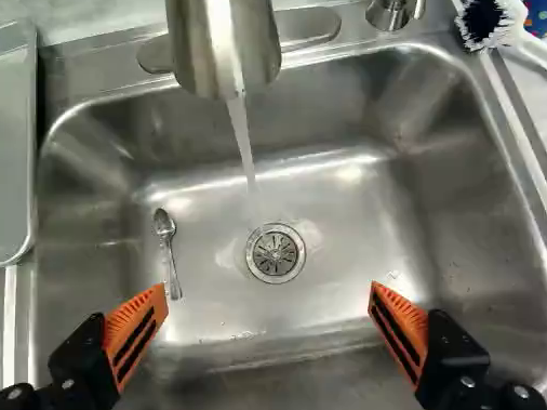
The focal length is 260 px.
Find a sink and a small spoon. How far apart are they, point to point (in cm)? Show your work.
Sink: pixel (343, 252), depth ≈ 48.1 cm
Small spoon: pixel (169, 252), depth ≈ 48.7 cm
Difference in the image plane ≈ 32.7 cm
Depth difference = 48.7 - 48.1 = 0.6 cm
Distance = √(difference in the image plane² + depth difference²) = √(32.7² + 0.6²) = 32.7 cm
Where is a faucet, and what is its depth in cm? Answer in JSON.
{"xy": [223, 29], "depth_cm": 10.3}
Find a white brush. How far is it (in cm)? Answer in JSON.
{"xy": [546, 50], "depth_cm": 27.5}
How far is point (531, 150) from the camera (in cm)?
28.1
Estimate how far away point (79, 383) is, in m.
0.103
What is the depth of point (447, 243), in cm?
39.6
